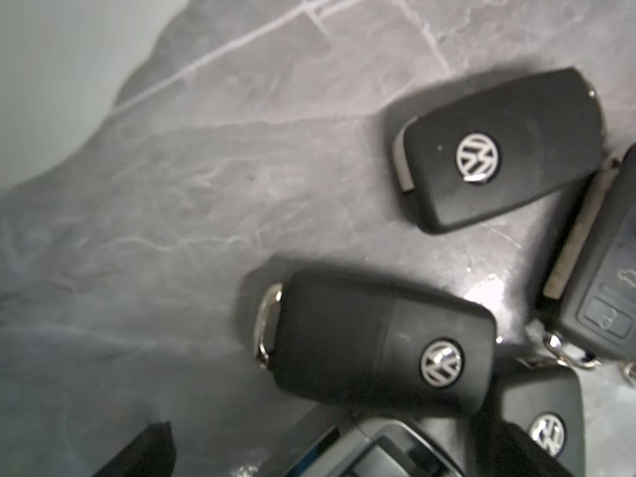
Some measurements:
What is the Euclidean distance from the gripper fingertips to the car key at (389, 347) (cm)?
About 2.8 centimetres.
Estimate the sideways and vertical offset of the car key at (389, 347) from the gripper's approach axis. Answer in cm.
1.3 centimetres to the right, then 2.2 centimetres up.
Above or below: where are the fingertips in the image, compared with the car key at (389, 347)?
Below.
